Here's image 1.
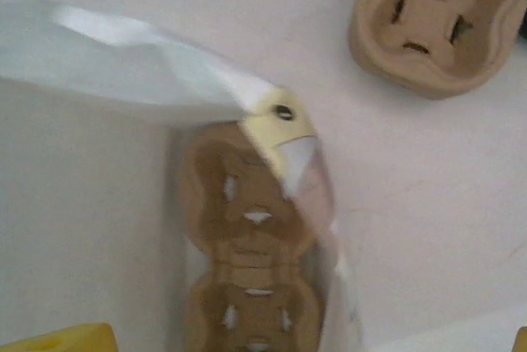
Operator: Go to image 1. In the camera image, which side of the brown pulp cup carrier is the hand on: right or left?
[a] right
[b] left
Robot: b
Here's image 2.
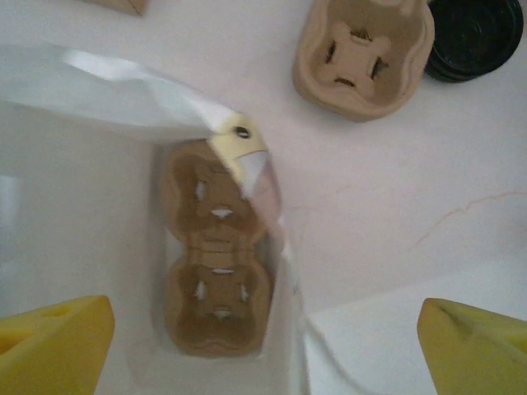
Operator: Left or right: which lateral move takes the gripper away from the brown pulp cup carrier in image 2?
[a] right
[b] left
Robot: b
